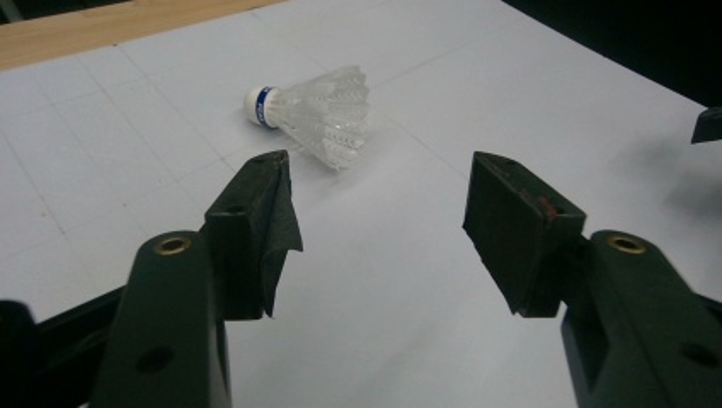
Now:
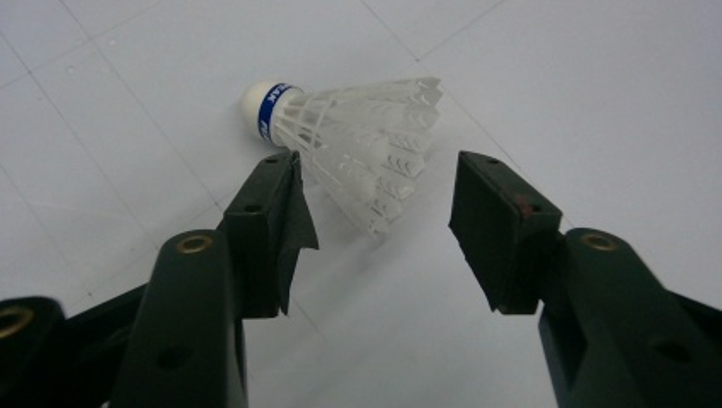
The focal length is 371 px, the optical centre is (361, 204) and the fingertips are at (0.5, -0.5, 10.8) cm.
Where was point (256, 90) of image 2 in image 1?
[252, 93]
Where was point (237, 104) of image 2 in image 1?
[241, 103]
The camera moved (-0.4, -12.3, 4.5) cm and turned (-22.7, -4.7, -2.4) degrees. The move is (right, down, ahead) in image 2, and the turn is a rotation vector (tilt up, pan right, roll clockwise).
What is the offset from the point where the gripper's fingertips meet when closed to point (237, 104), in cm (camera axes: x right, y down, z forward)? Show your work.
Match in image 1: (241, 103)
Lens distortion: small
Without the rotation = (241, 103) rotated by (22.7, 4.7, 2.4) degrees = (260, -85)
Shift in y = -85 - 104 = -189 px
Pixels from centre = -85 - 204 = -289 px
Depth = (focal length * move down - pixels from centre * move ahead) / shift = (371 * (-12.3) - (-289) * 4.5) / (-189) = (-4563.3 - (-1300.5)) / (-189) = -3262.8 / (-189) = 17.3 cm
Right of the camera = (x - centre x) * depth / focal length = (237 - 361) * 17.3 / 371 = -5.8 cm
Down from the camera = (y - centre y) * depth / focal length = (104 - 204) * 17.3 / 371 = -4.7 cm
From the fingertips = (right, down, depth) - fingertips = (-5.8, -4.7, 17.3) - (0.5, -0.5, 10.8) = (-6.3, -4.2, 6.5) cm
Between the fingers? no
